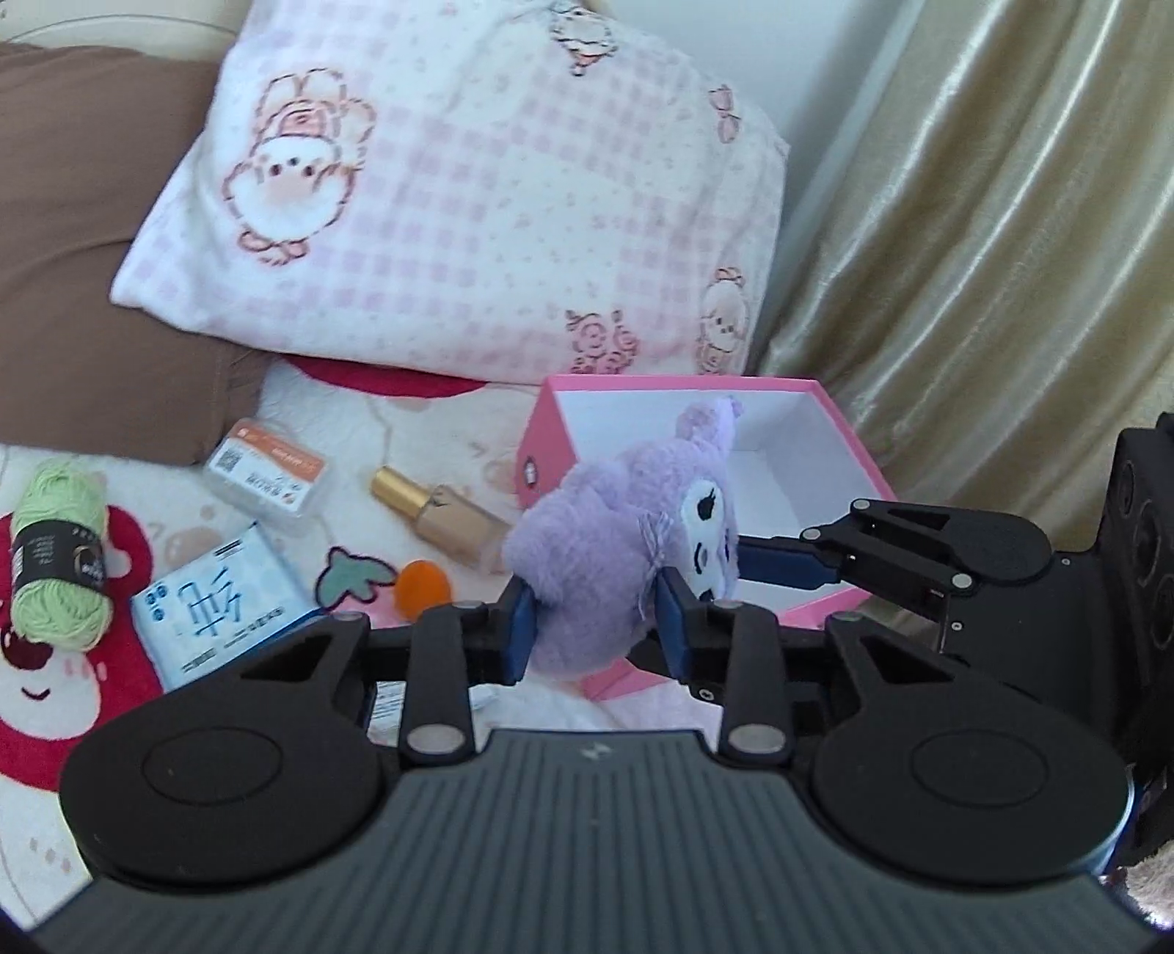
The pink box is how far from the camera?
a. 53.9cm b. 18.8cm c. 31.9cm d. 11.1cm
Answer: a
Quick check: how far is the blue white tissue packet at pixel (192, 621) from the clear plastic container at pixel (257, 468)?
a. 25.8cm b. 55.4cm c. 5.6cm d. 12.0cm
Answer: d
